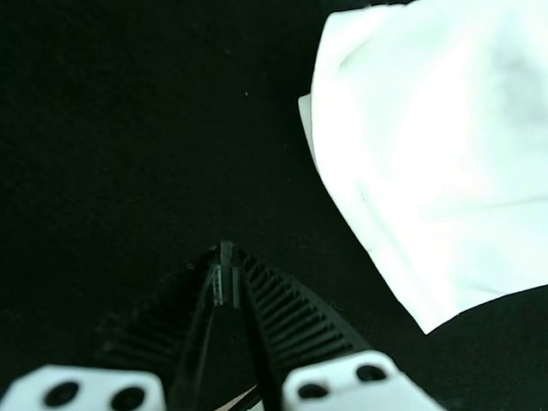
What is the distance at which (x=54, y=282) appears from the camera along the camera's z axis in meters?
0.197

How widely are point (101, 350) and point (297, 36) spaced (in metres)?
0.128

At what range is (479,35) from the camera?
15.8cm

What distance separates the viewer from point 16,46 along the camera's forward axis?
153mm

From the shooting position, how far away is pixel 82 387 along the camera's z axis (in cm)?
7.1

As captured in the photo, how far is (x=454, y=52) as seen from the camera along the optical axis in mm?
160

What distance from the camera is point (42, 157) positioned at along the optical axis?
0.561ft

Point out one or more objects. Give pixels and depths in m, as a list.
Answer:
- white shirt [437,163]: 0.182 m

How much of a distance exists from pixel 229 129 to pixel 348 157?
0.182 ft

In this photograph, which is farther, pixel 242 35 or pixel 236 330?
pixel 236 330

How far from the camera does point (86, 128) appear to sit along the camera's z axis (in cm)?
16.7

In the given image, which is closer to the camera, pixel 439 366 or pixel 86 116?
pixel 86 116

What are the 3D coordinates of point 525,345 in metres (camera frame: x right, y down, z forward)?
(0.151, 0.084, 0.225)

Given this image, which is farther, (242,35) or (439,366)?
(439,366)

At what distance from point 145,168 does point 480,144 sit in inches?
5.99

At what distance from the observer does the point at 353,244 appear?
0.639 feet

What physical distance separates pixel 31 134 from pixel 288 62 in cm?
11.3

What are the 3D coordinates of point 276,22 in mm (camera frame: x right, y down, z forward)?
(5, -68, 150)
